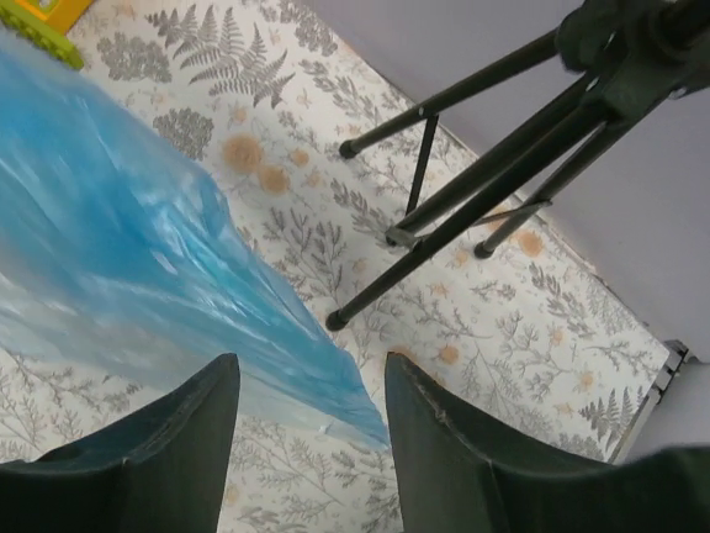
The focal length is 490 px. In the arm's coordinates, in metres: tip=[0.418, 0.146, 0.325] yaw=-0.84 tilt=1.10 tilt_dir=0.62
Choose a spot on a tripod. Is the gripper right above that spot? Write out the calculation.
Tripod: at (640, 52)
Spot straight below the gripper: (240, 391)
Error right in the image ~ 0.133 m
Error up in the image ~ 0.128 m
Image right, in the arm's axes = (cos(yaw), sin(yaw)) = (cos(-0.84), sin(-0.84)) = (0.667, -0.745)
Image up, in the arm's axes = (-sin(yaw), cos(yaw)) = (0.745, 0.667)
Move = error right * image right + error up * image up = 0.133 * (0.667, -0.745) + 0.128 * (0.745, 0.667) = (0.184, -0.014) m
New position = tip + move = (0.418, 0.146) + (0.184, -0.014) = (0.602, 0.132) m
Distance to move = sqrt(0.184**2 + (-0.014)**2) = 0.185 m
Lined up (within 0.02 m)? 0.185 >= 0.02, so no
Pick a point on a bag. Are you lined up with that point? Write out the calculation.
Bag: at (81, 243)
Spot straight below the gripper: (240, 391)
Error right in the image ~ -0.141 m
Error up in the image ~ 0.121 m
Image right, in the arm's axes = (cos(yaw), sin(yaw)) = (cos(-0.84), sin(-0.84)) = (0.667, -0.745)
Image up, in the arm's axes = (-sin(yaw), cos(yaw)) = (0.745, 0.667)
Move = error right * image right + error up * image up = -0.141 * (0.667, -0.745) + 0.121 * (0.745, 0.667) = (-0.004, 0.186) m
New position = tip + move = (0.418, 0.146) + (-0.004, 0.186) = (0.414, 0.332) m
Distance to move = sqrt((-0.004)**2 + 0.186**2) = 0.186 m
Lined up (within 0.02 m)? 0.186 >= 0.02, so no
